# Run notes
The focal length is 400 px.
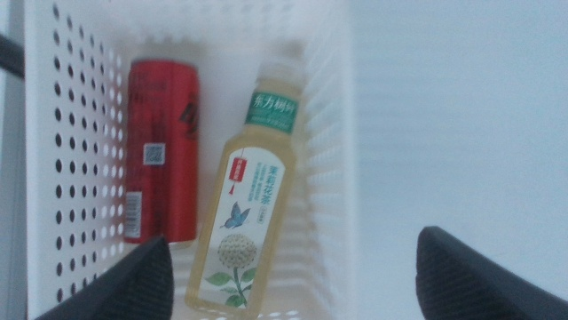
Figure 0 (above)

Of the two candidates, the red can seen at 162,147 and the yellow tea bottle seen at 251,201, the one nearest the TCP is the yellow tea bottle.
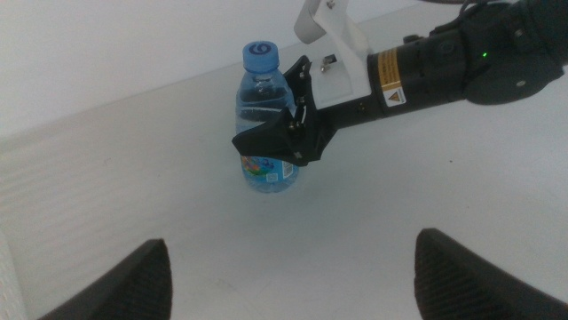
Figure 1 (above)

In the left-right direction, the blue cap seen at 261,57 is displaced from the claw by twenty-three millimetres left.
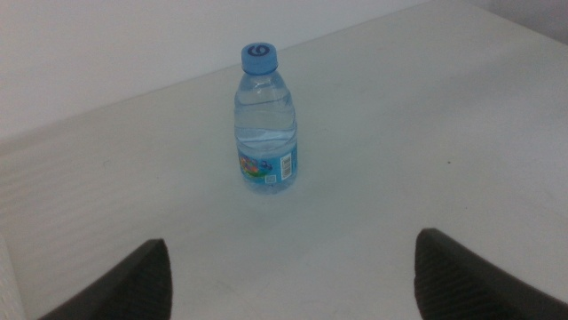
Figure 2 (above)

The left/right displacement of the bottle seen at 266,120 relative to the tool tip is twenty millimetres left.
